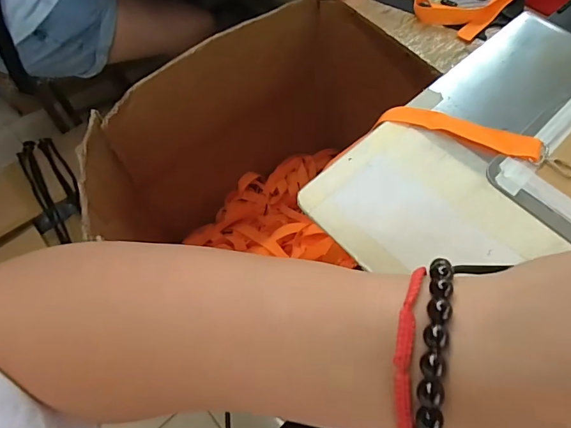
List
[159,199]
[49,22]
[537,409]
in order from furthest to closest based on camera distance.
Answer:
[49,22]
[159,199]
[537,409]

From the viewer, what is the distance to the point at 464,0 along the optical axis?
0.63 m

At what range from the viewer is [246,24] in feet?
2.16

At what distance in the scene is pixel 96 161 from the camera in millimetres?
589

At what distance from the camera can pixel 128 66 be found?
4.988ft

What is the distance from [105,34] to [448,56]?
2.412 feet

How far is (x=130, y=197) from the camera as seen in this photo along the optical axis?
2.373 feet

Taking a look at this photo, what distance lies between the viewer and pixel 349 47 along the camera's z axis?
723 mm

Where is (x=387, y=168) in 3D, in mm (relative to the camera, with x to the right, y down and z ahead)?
(103, -46, 403)

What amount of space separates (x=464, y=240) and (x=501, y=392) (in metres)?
0.27

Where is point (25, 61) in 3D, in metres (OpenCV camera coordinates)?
(-0.537, -0.325, 0.928)

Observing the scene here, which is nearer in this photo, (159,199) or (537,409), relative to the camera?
(537,409)

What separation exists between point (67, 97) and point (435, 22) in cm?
124.2

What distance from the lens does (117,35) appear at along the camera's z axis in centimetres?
95.3

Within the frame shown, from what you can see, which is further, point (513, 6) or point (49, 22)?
point (49, 22)

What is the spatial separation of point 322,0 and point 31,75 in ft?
2.17

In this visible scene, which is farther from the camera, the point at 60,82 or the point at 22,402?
the point at 60,82

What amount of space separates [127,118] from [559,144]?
563 mm

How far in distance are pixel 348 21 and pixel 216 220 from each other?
0.53 metres

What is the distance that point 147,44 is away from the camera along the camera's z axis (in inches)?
40.16

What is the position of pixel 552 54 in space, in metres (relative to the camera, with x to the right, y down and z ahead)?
(0.316, -0.189, 0.442)

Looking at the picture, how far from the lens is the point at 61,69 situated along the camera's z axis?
95.7cm

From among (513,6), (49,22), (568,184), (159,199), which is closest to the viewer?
(568,184)
